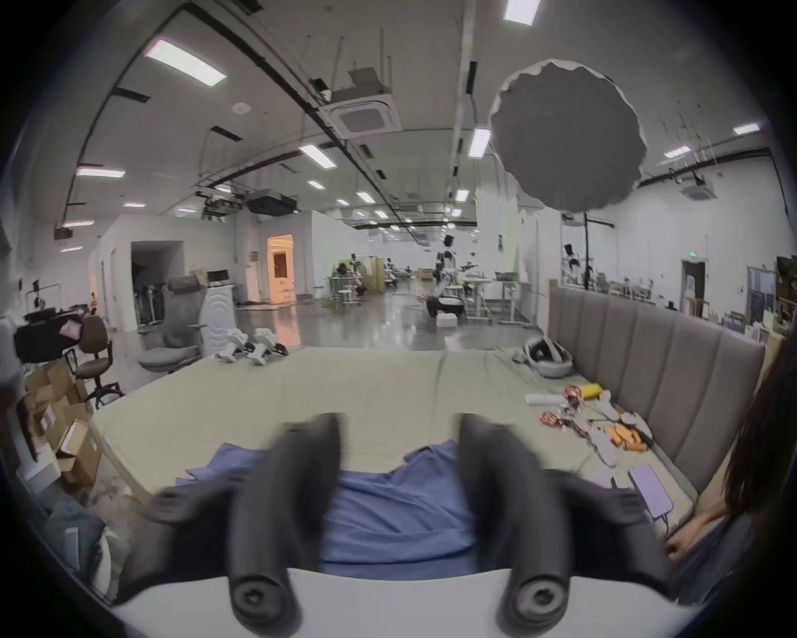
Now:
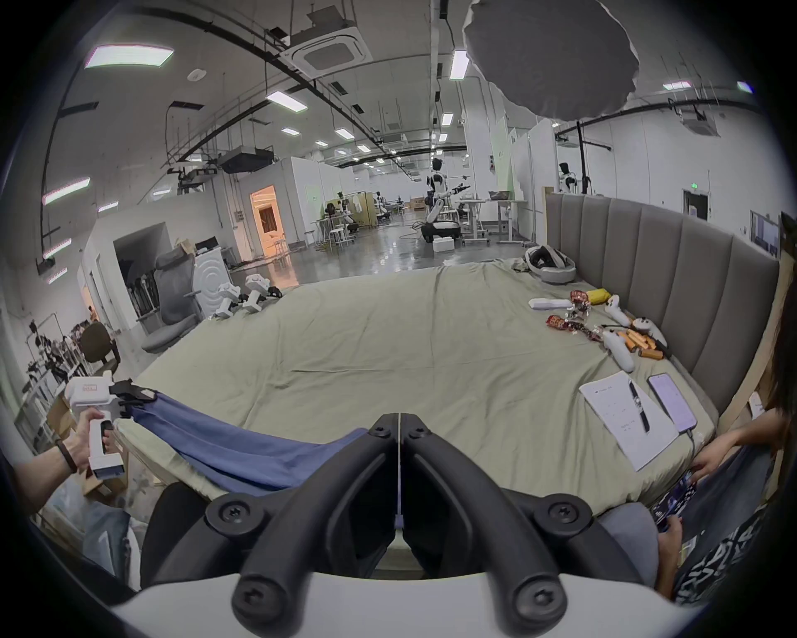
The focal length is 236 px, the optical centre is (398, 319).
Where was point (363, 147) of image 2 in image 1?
[380, 212]
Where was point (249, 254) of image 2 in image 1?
[256, 296]
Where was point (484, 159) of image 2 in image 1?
[493, 237]
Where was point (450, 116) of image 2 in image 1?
[465, 192]
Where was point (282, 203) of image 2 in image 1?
[297, 253]
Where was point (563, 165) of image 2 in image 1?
[567, 246]
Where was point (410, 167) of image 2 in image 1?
[422, 237]
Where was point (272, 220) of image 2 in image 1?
[284, 267]
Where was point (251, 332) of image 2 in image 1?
[253, 386]
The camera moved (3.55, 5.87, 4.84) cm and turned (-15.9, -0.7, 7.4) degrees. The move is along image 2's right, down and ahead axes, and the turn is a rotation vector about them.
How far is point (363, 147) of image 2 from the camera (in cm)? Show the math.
Match in image 1: (380, 212)
Lens distortion: too large to triangulate
Estimated depth: about 608.9 cm
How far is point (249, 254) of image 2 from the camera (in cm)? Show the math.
Match in image 1: (256, 296)
Lens distortion: too large to triangulate
Estimated depth: about 654.2 cm
